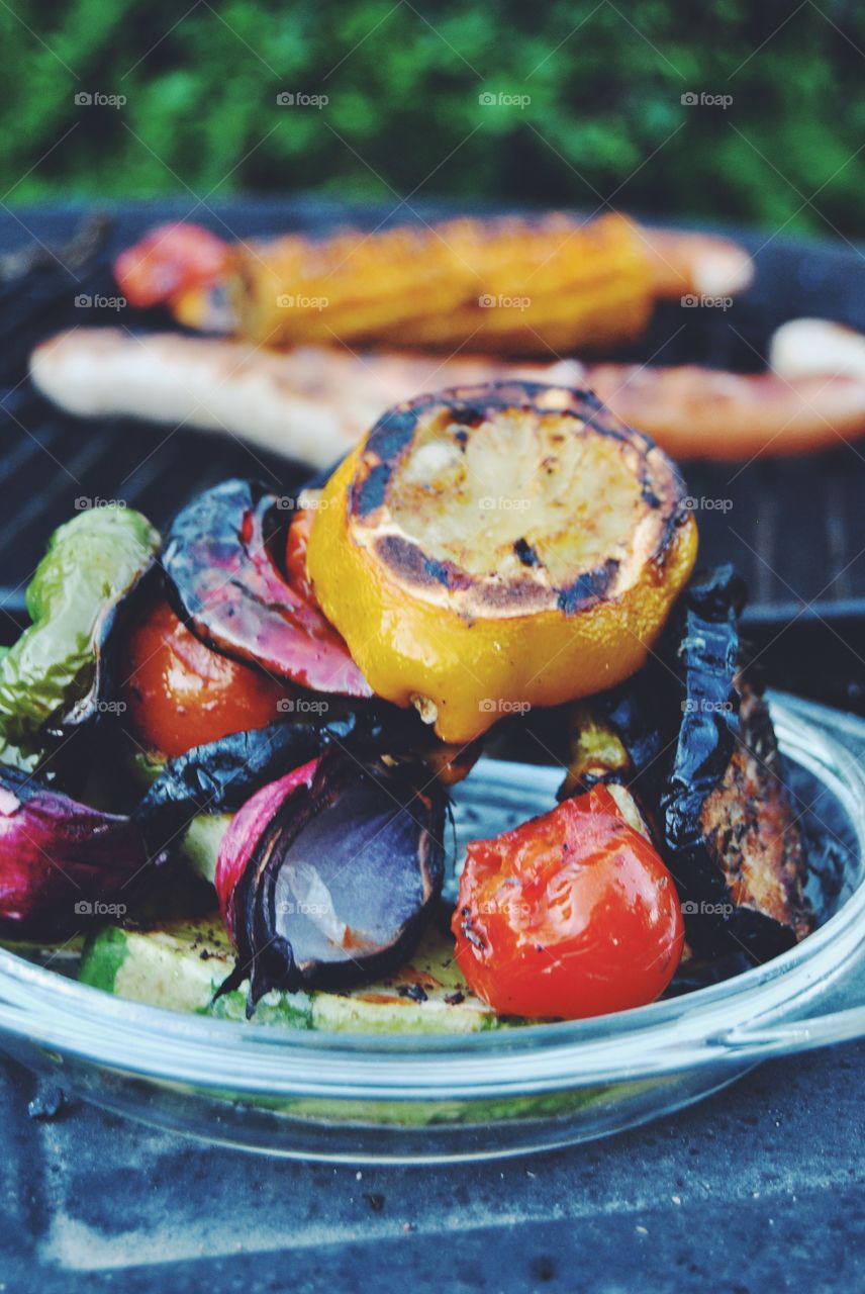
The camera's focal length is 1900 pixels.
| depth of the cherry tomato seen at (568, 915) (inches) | 13 |
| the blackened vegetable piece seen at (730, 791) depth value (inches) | 14 |
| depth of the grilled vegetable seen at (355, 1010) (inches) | 13 |
